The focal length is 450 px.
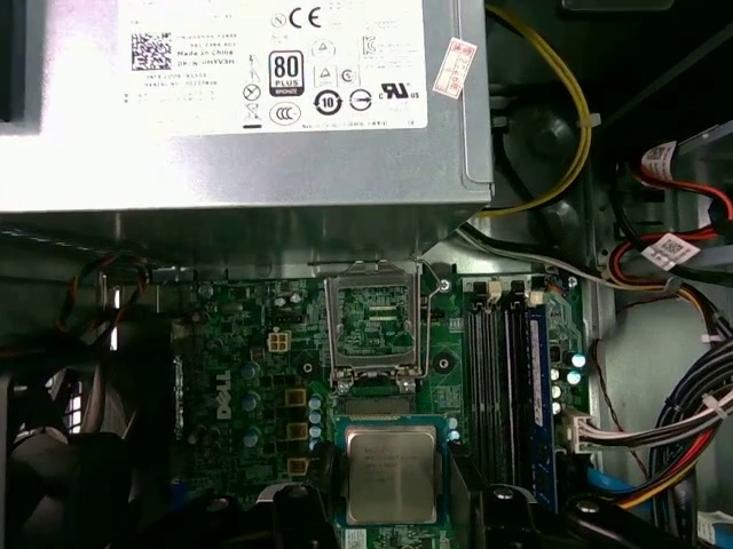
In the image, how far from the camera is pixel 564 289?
0.836ft

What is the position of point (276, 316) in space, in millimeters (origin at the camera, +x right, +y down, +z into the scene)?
(-50, 20, 251)

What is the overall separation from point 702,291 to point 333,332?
0.207 metres

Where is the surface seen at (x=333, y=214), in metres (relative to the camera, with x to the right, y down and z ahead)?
(-0.009, -0.018, 0.125)

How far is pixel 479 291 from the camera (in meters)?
0.236

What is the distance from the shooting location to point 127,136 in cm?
11.2

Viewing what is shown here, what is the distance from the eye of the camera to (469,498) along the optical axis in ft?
0.373

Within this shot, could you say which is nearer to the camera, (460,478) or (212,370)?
(460,478)

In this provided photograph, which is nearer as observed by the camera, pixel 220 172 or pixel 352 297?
pixel 220 172

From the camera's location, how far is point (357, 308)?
253mm

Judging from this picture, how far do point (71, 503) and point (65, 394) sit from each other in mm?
49

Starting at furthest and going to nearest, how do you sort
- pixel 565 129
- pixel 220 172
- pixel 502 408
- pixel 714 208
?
pixel 565 129 → pixel 502 408 → pixel 714 208 → pixel 220 172

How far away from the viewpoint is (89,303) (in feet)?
0.644

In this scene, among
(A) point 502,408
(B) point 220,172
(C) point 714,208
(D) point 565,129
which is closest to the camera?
(B) point 220,172

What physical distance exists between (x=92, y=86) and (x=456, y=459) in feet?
0.468

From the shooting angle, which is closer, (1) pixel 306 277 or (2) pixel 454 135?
(2) pixel 454 135

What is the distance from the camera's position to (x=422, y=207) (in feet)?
0.388

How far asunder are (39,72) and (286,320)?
0.159 m

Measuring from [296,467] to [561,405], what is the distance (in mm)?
147

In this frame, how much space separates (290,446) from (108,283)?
125mm

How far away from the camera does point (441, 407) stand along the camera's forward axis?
251 millimetres

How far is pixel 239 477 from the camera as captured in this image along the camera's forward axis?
0.246 m

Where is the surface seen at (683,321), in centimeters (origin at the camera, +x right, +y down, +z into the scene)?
(18.9, 2.5, 26.8)
